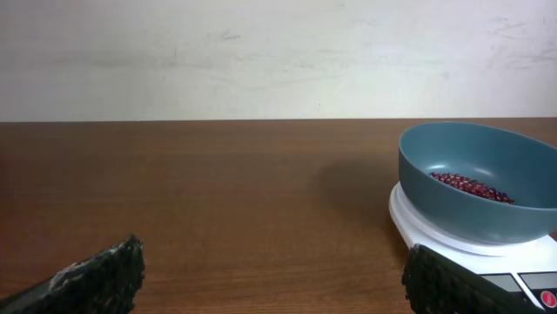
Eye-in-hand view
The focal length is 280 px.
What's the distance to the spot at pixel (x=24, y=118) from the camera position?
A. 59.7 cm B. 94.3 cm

A. 59.7 cm

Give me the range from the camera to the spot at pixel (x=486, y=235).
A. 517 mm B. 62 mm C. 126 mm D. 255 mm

D. 255 mm

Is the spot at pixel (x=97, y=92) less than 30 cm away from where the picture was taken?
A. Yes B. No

B. No

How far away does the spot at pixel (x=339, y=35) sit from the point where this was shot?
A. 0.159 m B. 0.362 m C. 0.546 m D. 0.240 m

C. 0.546 m

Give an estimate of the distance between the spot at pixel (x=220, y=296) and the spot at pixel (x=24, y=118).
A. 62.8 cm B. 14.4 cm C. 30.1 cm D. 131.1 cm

A. 62.8 cm

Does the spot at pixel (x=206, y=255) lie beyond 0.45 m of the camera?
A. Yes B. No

B. No

